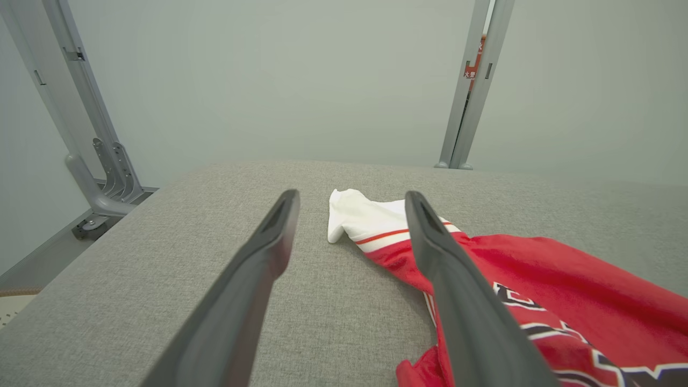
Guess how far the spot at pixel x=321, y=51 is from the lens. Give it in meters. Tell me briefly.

Depth: 0.615 meters.

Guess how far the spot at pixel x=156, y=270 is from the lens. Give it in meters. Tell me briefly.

Depth: 0.241 meters.

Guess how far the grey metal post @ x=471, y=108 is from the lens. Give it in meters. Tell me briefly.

Depth: 0.653 meters.

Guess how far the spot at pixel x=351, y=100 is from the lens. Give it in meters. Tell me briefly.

Depth: 0.669 meters.

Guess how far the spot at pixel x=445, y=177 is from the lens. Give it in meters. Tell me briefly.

Depth: 0.399 meters.

